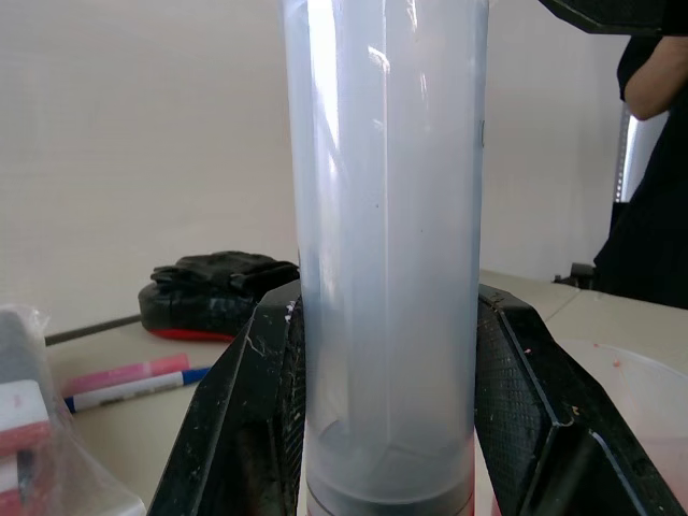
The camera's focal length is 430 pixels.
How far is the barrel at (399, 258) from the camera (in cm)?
7.7
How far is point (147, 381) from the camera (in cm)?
37.5
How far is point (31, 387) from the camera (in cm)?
28.3
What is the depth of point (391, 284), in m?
0.070
